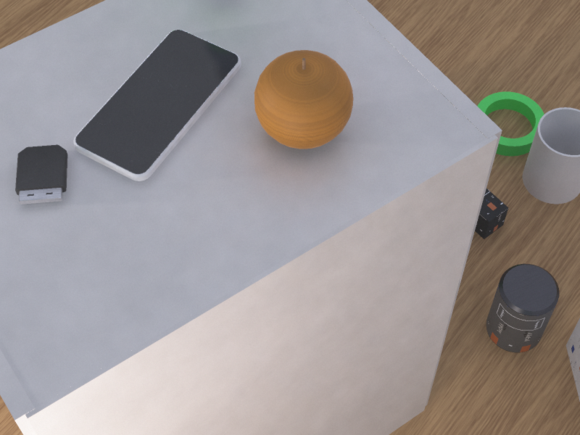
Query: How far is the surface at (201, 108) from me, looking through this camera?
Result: 80.2 cm
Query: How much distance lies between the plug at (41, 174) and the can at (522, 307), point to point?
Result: 66.7 cm
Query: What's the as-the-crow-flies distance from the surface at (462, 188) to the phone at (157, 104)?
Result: 25.9 cm
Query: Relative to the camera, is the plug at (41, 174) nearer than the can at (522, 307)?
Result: Yep
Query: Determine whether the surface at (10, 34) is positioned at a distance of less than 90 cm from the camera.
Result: Nope
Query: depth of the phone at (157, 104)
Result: 80.4 cm
